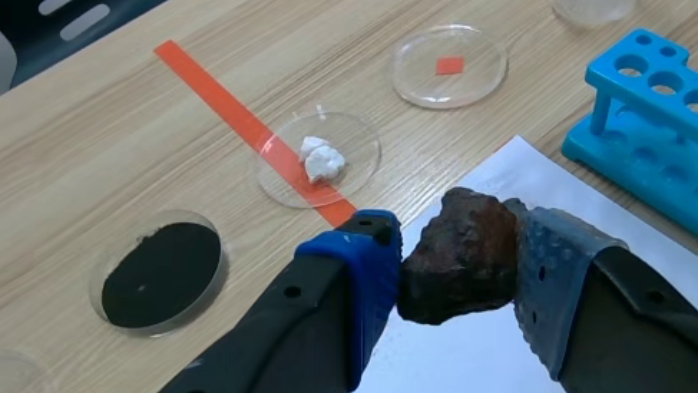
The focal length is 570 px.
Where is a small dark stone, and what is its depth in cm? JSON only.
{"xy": [460, 270], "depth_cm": 14.2}
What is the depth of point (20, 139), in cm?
47.1
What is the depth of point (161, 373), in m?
0.329
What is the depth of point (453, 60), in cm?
44.6
